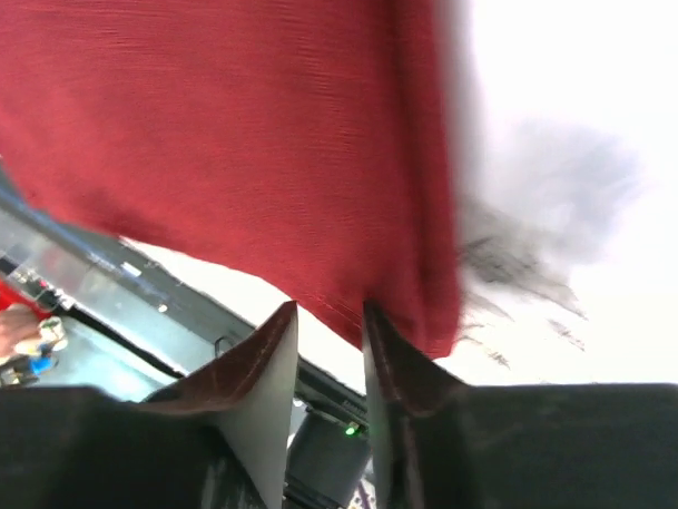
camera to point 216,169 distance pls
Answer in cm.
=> 15.0 centimeters
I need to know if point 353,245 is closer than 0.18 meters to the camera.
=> yes
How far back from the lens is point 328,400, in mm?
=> 338 millimeters
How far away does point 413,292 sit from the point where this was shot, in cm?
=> 13.8 centimeters
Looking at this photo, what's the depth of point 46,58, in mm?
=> 148 millimeters
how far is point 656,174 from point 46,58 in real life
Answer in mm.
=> 180 millimeters
